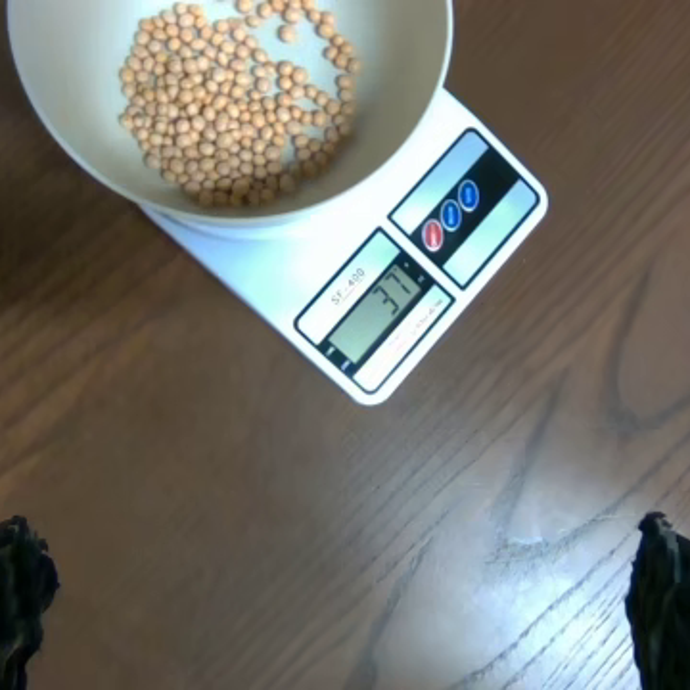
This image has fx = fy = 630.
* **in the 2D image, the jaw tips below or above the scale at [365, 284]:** below
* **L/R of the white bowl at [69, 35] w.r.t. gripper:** left
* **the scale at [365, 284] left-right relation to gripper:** right
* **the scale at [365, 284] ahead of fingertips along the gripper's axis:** 22.6 centimeters
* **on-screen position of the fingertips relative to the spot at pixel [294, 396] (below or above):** below
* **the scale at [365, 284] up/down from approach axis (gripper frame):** down: 3.8 centimeters
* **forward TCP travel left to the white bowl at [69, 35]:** 21.3 centimeters
